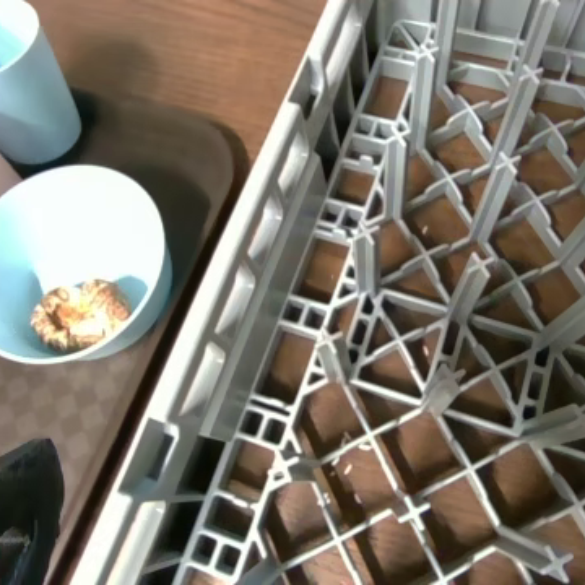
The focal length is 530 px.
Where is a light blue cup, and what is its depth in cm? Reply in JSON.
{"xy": [70, 229], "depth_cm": 33.0}
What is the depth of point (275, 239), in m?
0.273
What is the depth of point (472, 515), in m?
0.274
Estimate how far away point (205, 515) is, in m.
0.275
